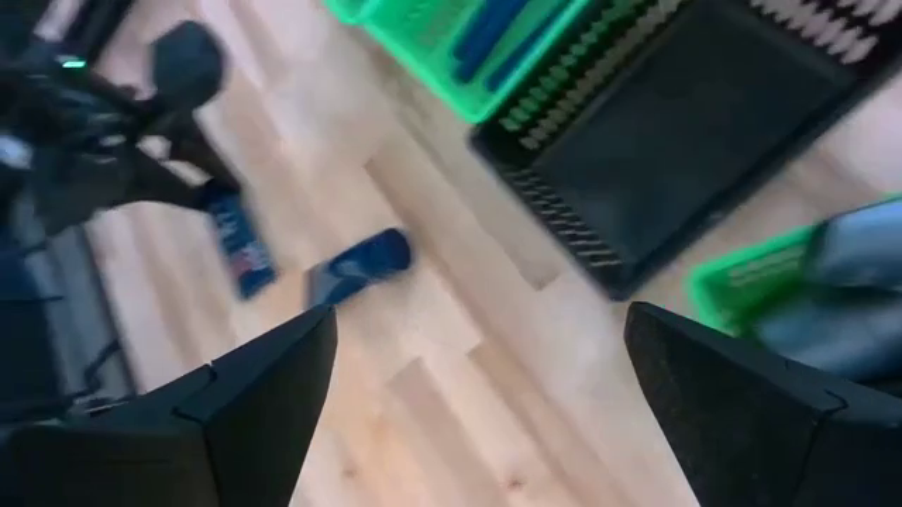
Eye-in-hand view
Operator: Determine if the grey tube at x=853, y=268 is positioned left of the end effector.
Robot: No.
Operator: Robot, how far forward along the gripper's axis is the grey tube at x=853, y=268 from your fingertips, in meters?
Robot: 0.031
